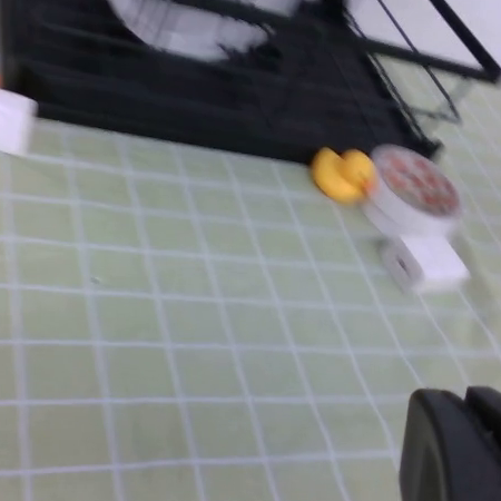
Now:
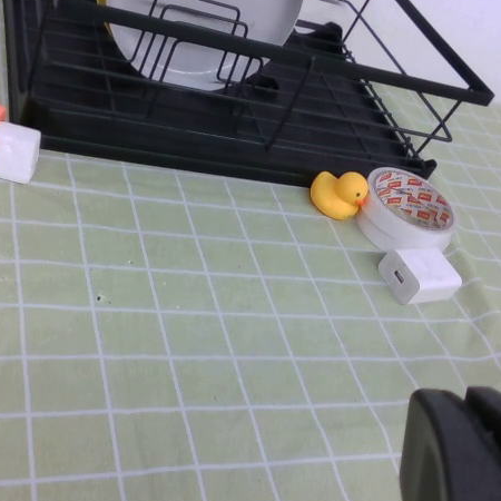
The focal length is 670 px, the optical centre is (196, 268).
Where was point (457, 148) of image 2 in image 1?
[463, 129]
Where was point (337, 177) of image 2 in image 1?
[340, 155]
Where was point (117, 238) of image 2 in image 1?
[114, 217]
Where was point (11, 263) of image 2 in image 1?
[2, 241]
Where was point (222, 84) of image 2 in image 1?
[223, 51]
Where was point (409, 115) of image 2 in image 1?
[416, 92]
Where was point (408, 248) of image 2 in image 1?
[412, 235]
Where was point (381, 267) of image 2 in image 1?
[384, 254]
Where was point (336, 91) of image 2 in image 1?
[343, 65]
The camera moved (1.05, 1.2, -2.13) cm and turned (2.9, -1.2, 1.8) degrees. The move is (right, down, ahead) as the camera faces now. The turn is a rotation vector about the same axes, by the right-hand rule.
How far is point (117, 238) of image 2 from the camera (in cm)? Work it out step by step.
In image 1: (114, 217)
Lens distortion: small
Corrected for the turn = (114, 217) rotated by (-2.9, 1.2, -1.8) degrees = (127, 253)
Parallax in y = 253 - 238 = 15 px
Pixels from centre = 253 - 268 = -15 px
Depth = (focal length * move down - pixels from centre * move ahead) / parallax = (670 * 1.2 - (-15) * (-2.13)) / 15 = (804 - 31.95) / 15 = 772.05 / 15 = 51.5 cm
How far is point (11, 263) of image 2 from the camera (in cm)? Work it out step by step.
In image 1: (2, 241)
Lens distortion: small
Corrected for the turn = (2, 241) rotated by (-2.9, 1.2, -1.8) degrees = (17, 281)
Parallax in y = 281 - 263 = 18 px
Pixels from centre = 281 - 268 = 13 px
Depth = (focal length * move down - pixels from centre * move ahead) / parallax = (670 * 1.2 - 13 * (-2.13)) / 18 = (804 - (-27.69)) / 18 = 831.69 / 18 = 46.2 cm
